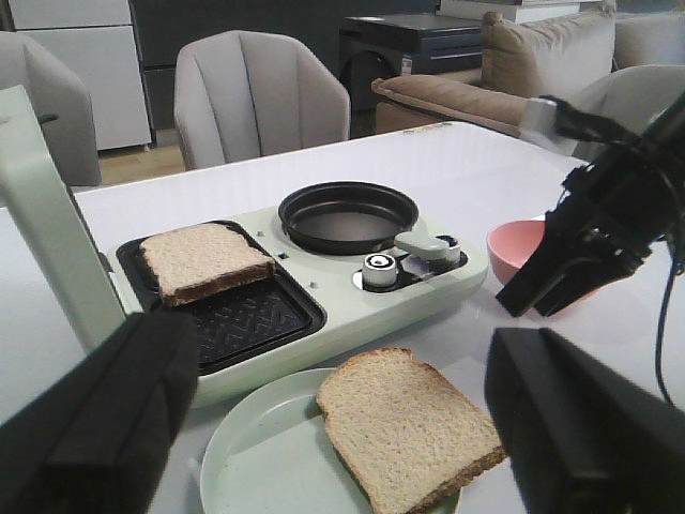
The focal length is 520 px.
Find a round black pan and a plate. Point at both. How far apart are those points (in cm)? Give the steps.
Round black pan: pixel (349, 214), depth ≈ 65.8 cm
Plate: pixel (257, 459), depth ≈ 39.7 cm
Gap across the image ≈ 20.6 cm
Depth gap = 65.8 − 39.7 = 26.1 cm
Distance = √(gap across the image² + depth gap²) = √(20.6² + 26.1²) = 33.3 cm
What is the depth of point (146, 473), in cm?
7.9
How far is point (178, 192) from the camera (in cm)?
84.8
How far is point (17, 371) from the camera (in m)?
0.49
